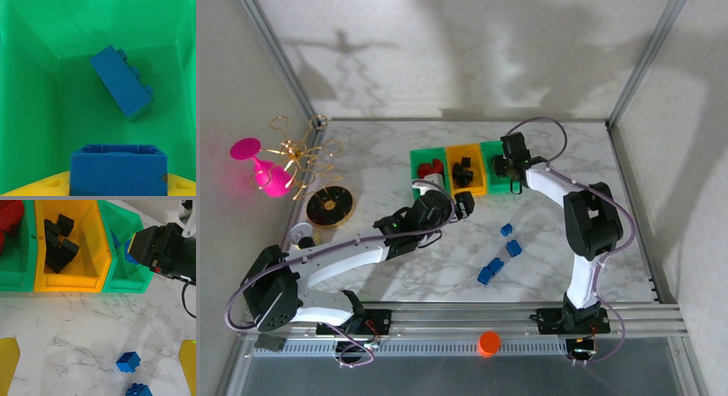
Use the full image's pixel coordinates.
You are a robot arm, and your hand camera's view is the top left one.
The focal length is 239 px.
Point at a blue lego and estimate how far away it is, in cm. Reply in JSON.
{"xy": [118, 189], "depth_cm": 7.2}
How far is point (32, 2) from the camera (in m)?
0.133
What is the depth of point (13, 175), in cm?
11.3
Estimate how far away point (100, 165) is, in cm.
7.3
